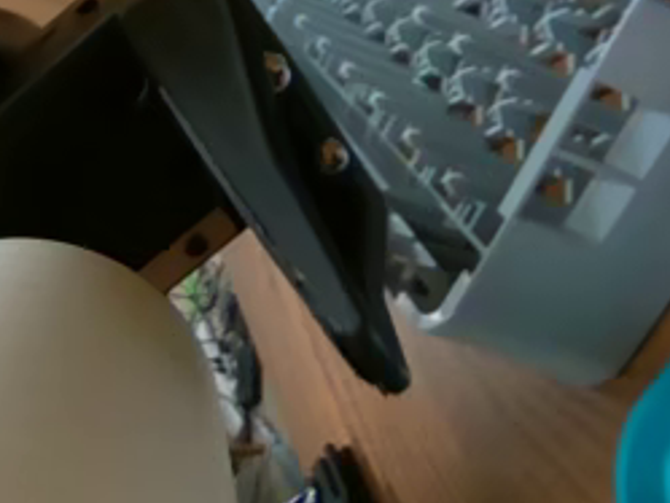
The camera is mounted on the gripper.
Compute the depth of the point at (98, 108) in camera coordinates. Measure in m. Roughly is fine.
0.16 metres.
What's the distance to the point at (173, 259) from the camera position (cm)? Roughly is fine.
19 centimetres.
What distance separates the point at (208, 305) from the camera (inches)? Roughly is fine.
33 inches.
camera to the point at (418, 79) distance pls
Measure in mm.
585 millimetres.
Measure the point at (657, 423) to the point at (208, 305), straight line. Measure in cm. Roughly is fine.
53 centimetres.
